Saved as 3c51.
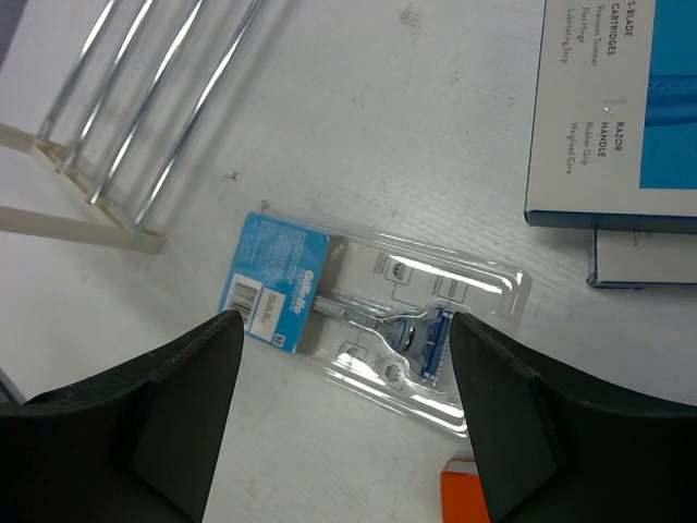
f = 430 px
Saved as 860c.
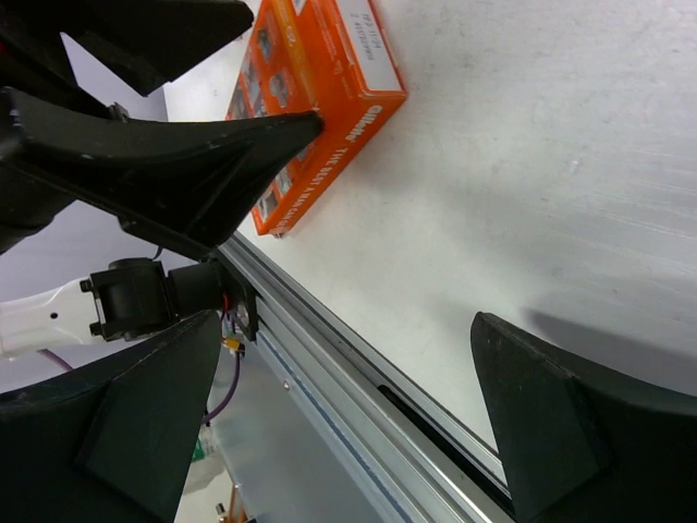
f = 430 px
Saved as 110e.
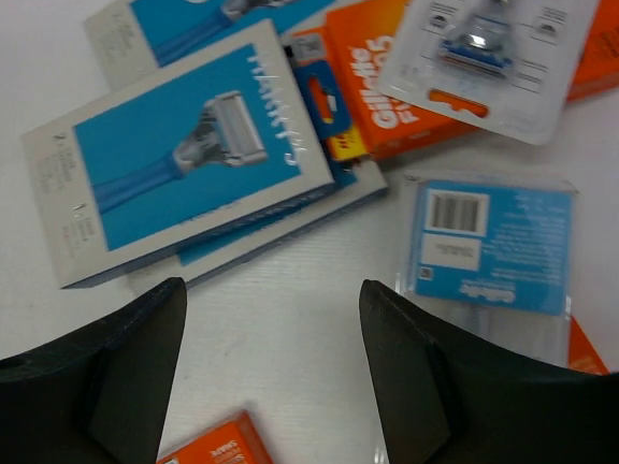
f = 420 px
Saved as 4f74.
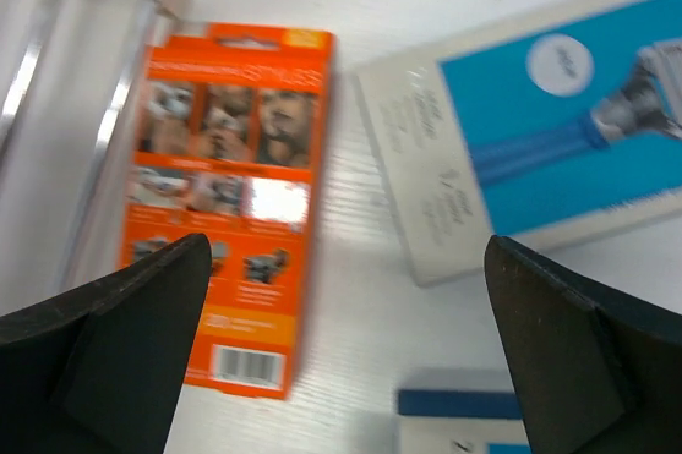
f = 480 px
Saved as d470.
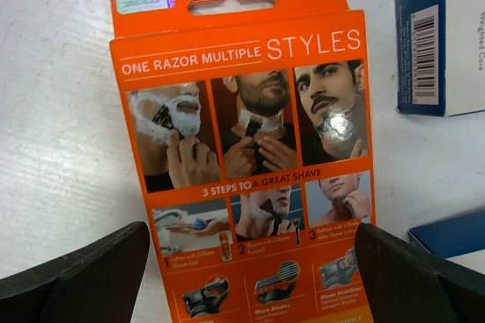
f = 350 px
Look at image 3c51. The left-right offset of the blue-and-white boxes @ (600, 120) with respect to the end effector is 0.106 meters to the right.
